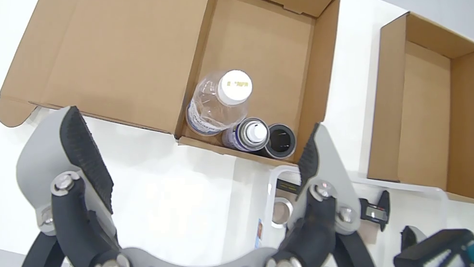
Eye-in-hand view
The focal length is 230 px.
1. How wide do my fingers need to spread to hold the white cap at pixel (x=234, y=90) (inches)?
Around 1.2 inches across.
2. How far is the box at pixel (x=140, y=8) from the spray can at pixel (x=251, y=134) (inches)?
Somewhere around 10.1 inches.
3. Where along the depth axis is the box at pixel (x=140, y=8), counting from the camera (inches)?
I'd estimate 14.0 inches.
